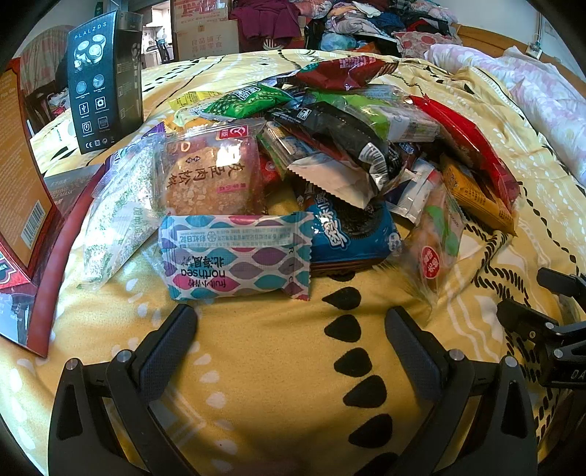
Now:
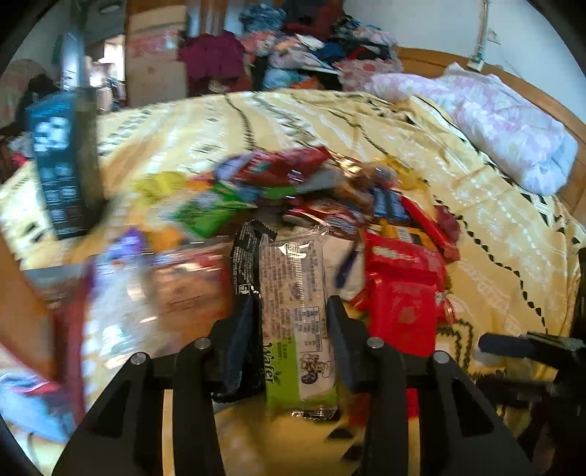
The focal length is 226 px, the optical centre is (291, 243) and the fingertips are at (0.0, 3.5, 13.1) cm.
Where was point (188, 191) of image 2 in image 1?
[227, 92]
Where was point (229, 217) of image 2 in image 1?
[267, 104]
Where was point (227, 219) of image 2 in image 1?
[264, 106]
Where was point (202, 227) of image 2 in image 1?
[235, 110]
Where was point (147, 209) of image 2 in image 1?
[179, 109]
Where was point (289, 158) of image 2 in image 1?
[342, 61]
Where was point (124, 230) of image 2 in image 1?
[150, 129]
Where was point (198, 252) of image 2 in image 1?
[224, 128]
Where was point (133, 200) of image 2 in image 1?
[169, 113]
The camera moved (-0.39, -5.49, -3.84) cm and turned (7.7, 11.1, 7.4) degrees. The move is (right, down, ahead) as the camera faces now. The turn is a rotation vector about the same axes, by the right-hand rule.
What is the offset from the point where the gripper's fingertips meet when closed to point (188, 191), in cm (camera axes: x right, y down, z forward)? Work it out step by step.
In image 1: (227, 92)
Lens distortion: too large to triangulate
Depth by eye ~ 21.2 cm
Right of the camera ~ -10.7 cm
Down from the camera ~ -5.5 cm
From the fingertips = (right, down, depth) - fingertips = (-10.7, -5.5, 21.2) - (0.0, 3.5, 13.1) = (-10.7, -9.0, 8.1) cm
Would closing now pinch that exact spot? no
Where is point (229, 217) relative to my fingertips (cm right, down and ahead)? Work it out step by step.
In image 1: (267, 104)
Lens distortion: too large to triangulate
Depth by eye ~ 18.8 cm
Right of the camera ~ -5.3 cm
Down from the camera ~ -2.3 cm
From the fingertips = (right, down, depth) - fingertips = (-5.3, -2.3, 18.8) - (0.0, 3.5, 13.1) = (-5.3, -5.8, 5.7) cm
Would closing now pinch that exact spot? no
